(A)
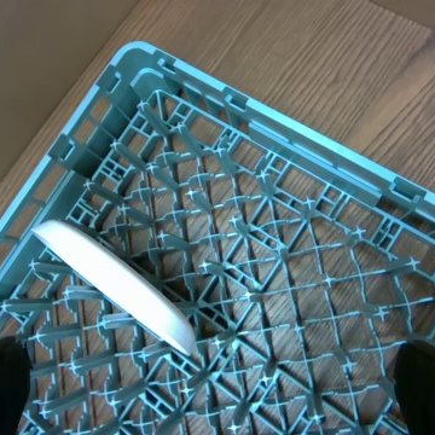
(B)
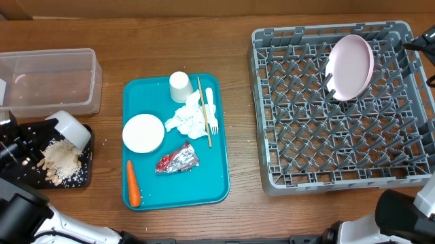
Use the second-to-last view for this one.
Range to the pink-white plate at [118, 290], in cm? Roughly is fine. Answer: 33
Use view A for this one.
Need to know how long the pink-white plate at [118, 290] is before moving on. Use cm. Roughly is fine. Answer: 17
